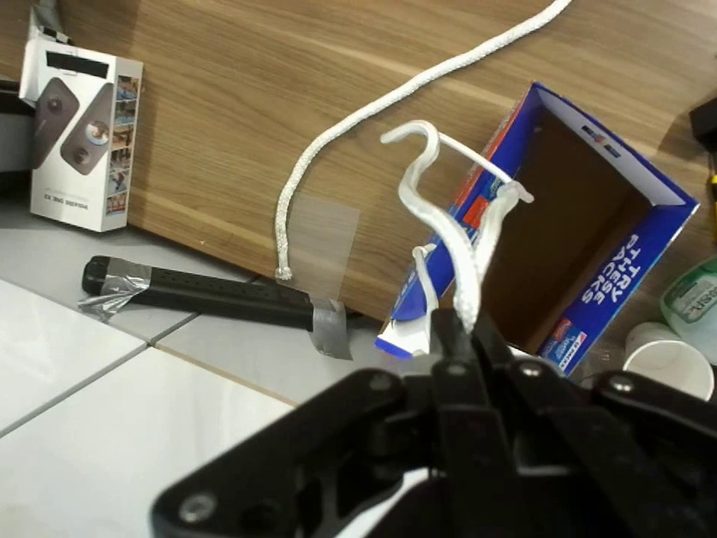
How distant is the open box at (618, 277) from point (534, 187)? approx. 21 cm
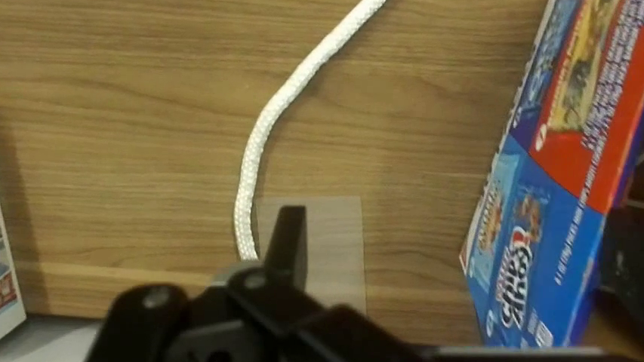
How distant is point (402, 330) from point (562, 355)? approx. 42 cm
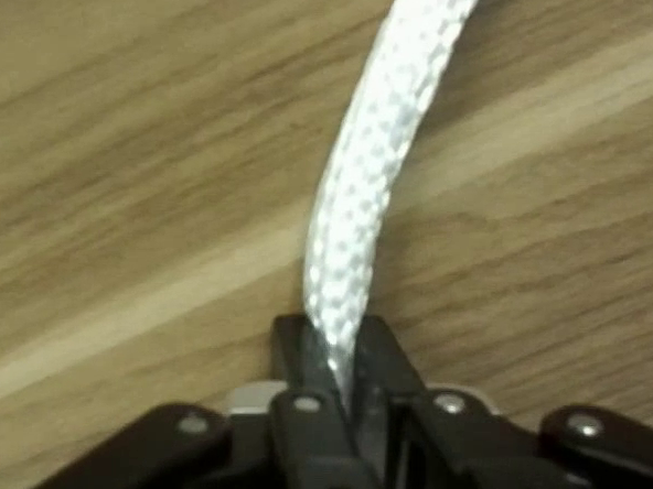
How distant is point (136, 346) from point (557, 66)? approx. 10 cm
